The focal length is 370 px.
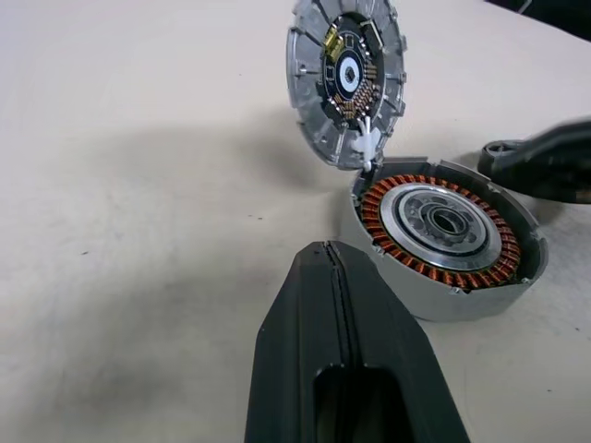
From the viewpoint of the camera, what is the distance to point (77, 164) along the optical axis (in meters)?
0.21

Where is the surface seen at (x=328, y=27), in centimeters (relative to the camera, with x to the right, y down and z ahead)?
(1.5, -8.5, 15.8)

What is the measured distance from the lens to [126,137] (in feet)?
0.77

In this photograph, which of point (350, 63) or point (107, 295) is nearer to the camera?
point (107, 295)

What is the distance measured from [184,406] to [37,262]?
9.5cm

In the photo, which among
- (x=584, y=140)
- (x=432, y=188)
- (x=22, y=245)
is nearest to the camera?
(x=584, y=140)

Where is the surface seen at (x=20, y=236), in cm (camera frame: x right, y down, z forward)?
(-12.8, 0.7, 16.8)

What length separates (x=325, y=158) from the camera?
0.561 ft

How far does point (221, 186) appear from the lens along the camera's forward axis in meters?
0.21

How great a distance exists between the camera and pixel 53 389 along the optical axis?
125mm

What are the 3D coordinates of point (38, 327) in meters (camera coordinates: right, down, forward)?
(-0.100, 0.042, 0.140)

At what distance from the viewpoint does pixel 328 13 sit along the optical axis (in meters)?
0.15

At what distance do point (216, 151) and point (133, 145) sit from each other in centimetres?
5.2

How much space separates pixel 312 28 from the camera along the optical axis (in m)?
0.15

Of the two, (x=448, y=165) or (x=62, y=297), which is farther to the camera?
(x=448, y=165)

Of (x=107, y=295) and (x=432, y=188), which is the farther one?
(x=432, y=188)

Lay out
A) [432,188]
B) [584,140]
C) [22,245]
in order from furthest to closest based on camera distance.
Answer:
[432,188] > [22,245] > [584,140]

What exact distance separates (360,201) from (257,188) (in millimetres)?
63

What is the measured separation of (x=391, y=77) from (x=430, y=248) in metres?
0.10

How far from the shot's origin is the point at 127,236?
17.7 centimetres

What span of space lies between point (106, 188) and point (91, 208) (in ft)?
0.05

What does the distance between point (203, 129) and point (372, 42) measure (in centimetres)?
12.5

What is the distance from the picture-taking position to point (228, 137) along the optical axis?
0.813 feet
